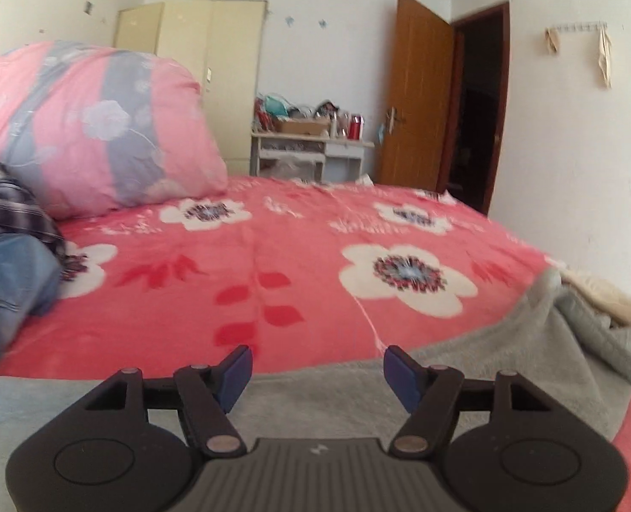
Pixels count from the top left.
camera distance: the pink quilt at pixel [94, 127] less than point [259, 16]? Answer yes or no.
yes
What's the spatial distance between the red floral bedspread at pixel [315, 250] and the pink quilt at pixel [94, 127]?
I get 0.60 meters.
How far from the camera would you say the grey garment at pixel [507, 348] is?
Roughly 0.30 meters.
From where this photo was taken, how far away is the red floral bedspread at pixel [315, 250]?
Its depth is about 0.57 meters.
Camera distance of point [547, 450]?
About 0.04 meters.
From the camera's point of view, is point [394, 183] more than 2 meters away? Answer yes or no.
yes
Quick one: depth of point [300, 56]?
It's 2.21 meters away.
